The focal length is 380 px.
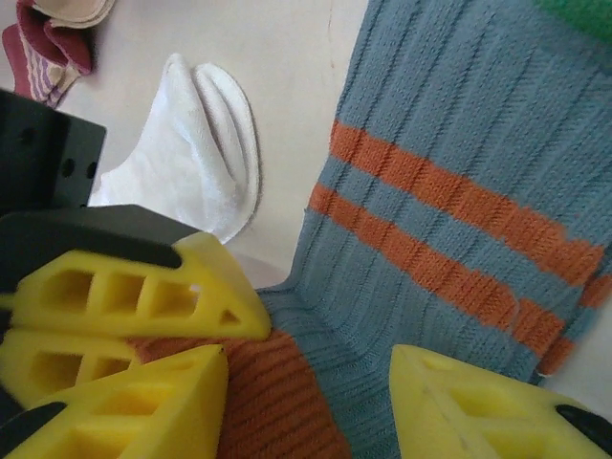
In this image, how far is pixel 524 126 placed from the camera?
82mm

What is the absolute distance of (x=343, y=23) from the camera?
0.118 metres

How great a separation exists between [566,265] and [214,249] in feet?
0.292

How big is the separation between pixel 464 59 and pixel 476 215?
3.7cm

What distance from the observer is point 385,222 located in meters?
0.110

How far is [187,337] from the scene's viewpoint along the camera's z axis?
3.79 inches

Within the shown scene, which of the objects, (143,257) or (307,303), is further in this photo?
(307,303)

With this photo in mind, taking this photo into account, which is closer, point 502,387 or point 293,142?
point 502,387

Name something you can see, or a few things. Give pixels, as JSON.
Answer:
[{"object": "tan sock", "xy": [80, 12]}, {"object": "white sock", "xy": [196, 163]}]

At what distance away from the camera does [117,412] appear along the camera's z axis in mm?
69

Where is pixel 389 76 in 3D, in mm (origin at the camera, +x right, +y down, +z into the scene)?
(24, -42, 103)

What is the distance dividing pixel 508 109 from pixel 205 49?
0.138 meters

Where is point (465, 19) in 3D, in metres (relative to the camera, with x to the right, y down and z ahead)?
(0.038, -0.050, 0.088)

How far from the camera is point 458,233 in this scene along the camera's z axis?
0.311 ft

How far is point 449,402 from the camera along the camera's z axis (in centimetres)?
6.5

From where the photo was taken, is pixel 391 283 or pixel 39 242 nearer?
pixel 39 242

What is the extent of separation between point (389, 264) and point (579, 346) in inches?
1.93

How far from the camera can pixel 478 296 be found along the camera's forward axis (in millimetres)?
93
